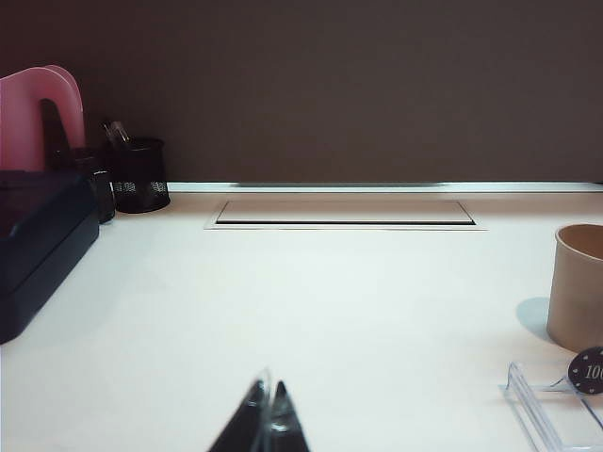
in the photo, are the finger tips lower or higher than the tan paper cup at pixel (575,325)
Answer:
lower
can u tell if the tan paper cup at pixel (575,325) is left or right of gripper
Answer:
right
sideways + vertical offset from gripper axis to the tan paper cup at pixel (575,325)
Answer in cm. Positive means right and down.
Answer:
[22.2, 15.9]
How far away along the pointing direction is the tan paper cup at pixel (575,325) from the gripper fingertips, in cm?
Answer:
20.3
